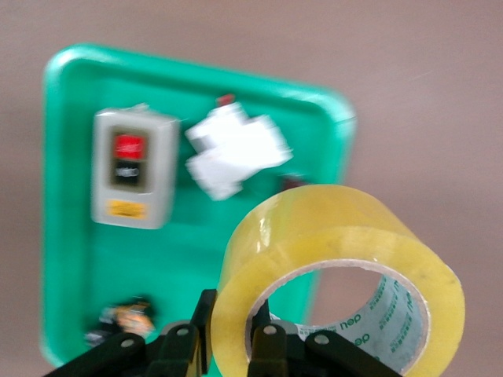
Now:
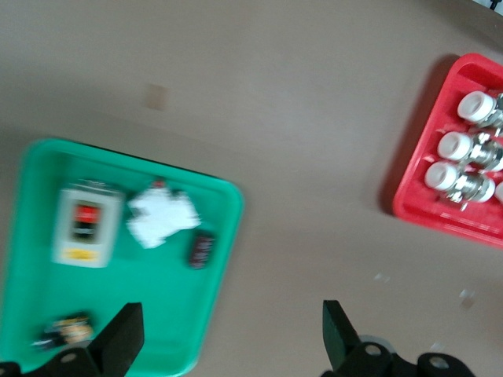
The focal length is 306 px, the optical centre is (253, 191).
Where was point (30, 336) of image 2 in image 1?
[82, 326]
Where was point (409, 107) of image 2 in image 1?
out of view
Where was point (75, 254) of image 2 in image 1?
[121, 208]
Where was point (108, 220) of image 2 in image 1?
[157, 155]
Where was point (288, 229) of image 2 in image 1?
[416, 168]
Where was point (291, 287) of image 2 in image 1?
hidden
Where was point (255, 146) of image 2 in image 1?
[363, 36]
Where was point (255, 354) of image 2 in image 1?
hidden
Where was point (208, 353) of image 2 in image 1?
hidden
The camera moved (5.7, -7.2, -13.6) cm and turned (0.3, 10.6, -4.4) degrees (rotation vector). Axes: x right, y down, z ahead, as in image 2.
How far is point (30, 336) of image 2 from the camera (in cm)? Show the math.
Same point in image 1: (82, 326)
Lens distortion: small
With the camera's turn undone = (82, 326) rotated by (-0.3, -10.6, 4.4) degrees = (-15, 329)
Disparity in x = -15 - 30 = -45 px
Pixels from centre = -15 - 253 = -268 px
Depth = (focal length · move right - pixels from centre · move ahead) / disparity = (306 · 5.7 - (-268) · (-13.6)) / (-45) = (1744.2 - 3644.8) / (-45) = -1900.6 / (-45) = 42.2 cm
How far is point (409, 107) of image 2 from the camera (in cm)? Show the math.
Same point in image 1: out of view, so can't triangulate
Depth by eye ≈ 46.1 cm
